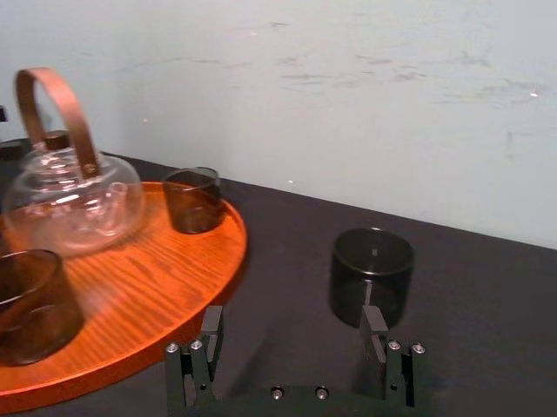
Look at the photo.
Question: Which is closer: the spot at pixel (536, 260), the spot at pixel (412, 226)? Answer in JSON.
Answer: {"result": "spot at pixel (536, 260)"}

Question: Length of the straight line joining the spot at pixel (257, 257) and the spot at pixel (33, 97)? (Unit: m) Answer in JSON.
Answer: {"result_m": 0.31}

Question: Distance, the spot at pixel (412, 226) to the spot at pixel (227, 316)? (Unit: m) Answer in JSON.
Answer: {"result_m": 0.26}

Question: Tell me the distance between the camera and the spot at pixel (50, 230). (Unit: m) Answer in JSON.
Answer: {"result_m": 0.34}

Question: If you measured from the camera, would the spot at pixel (33, 97) or the spot at pixel (227, 316) be closer? Answer in JSON.
Answer: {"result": "spot at pixel (227, 316)"}

Question: how far is it the spot at pixel (50, 230) to the spot at pixel (536, 260)
(Unit: m) Answer in JSON.
Answer: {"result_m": 0.50}

Question: Distance of the spot at pixel (257, 257) from the lens? (Unit: m) Answer in JSON.
Answer: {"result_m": 0.38}

